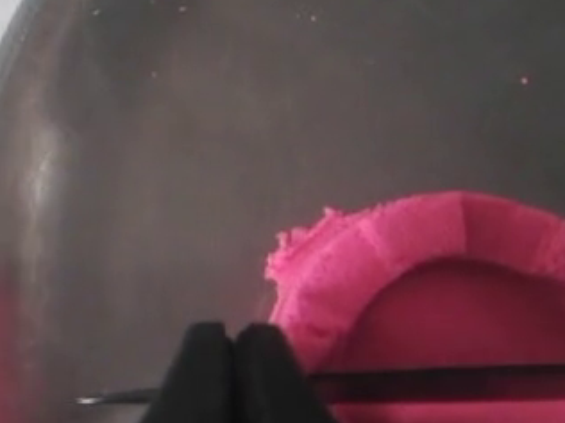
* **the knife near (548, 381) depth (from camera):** 0.129 m
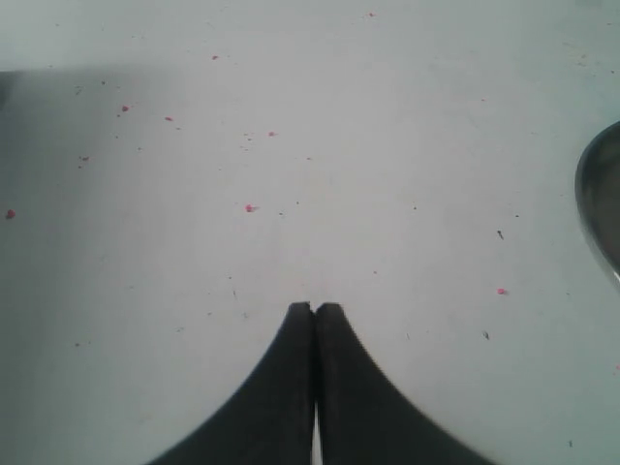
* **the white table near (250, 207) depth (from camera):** 0.318 m
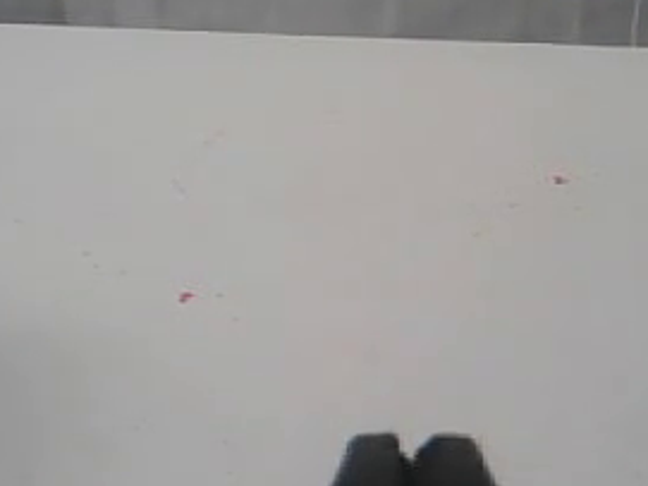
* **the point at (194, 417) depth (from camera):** 0.452 m
